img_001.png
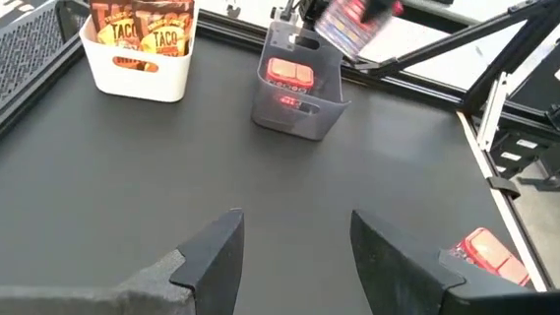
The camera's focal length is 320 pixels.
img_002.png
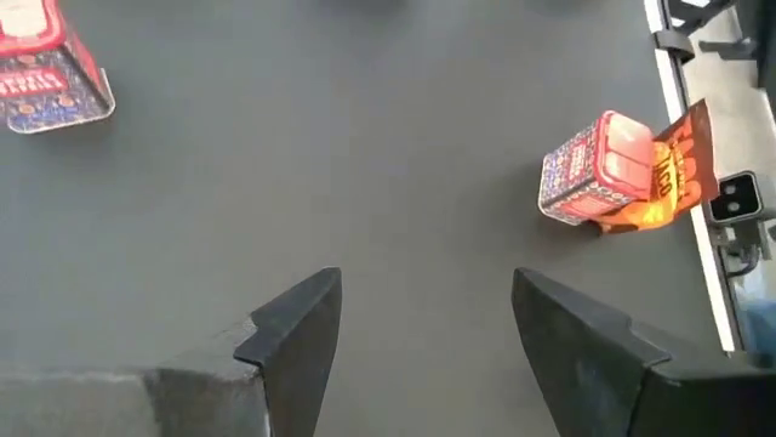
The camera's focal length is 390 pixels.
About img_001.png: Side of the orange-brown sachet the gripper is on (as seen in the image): right
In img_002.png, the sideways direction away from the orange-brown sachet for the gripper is left.
